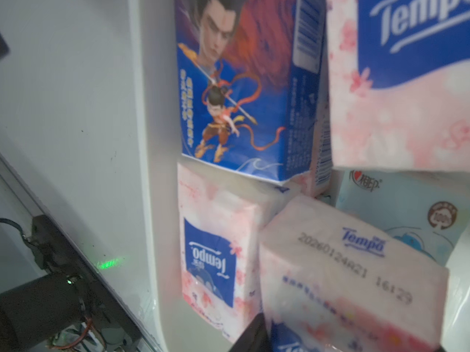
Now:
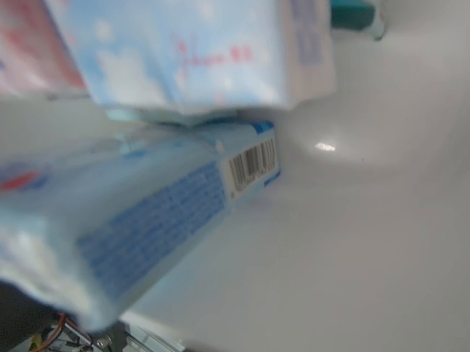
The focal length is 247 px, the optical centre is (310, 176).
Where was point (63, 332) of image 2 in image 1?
[86, 337]
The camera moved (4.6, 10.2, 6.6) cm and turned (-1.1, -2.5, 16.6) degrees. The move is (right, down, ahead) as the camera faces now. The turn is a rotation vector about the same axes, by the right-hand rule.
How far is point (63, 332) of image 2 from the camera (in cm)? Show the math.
Same point in image 1: (86, 337)
Lens distortion: small, but non-square pixels can throw off triangulation
Depth ~ 24.3 cm
